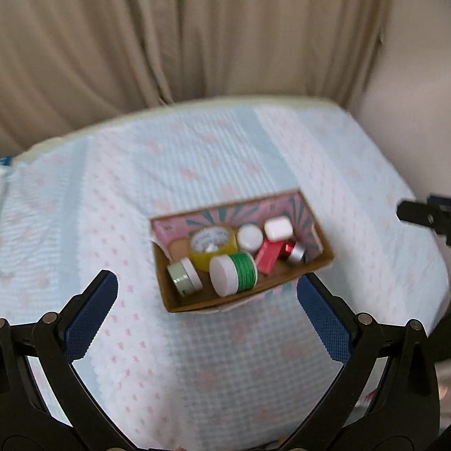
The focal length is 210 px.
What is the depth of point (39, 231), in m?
0.455
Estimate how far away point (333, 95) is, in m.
0.842
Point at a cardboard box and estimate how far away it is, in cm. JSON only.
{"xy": [172, 230], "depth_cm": 42.0}
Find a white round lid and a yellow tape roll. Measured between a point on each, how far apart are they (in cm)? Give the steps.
White round lid: pixel (224, 278), depth ≈ 31.3 cm
Yellow tape roll: pixel (218, 235), depth ≈ 40.9 cm
Gap across the image ≈ 5.5 cm
Depth gap = 40.9 - 31.3 = 9.6 cm
Distance = √(gap across the image² + depth gap²) = √(5.5² + 9.6²) = 11.1 cm
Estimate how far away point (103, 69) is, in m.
0.553
